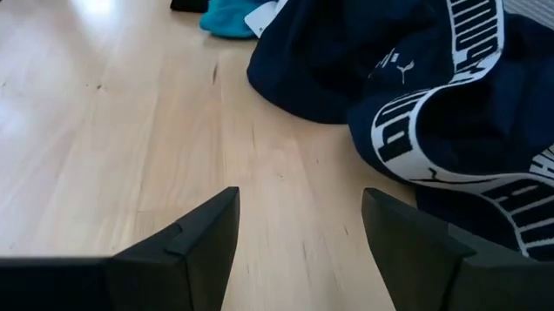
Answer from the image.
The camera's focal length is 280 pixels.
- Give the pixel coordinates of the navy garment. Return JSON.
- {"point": [451, 111]}
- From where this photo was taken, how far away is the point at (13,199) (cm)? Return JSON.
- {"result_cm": 15.8}
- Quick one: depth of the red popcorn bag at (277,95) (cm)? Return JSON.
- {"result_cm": null}
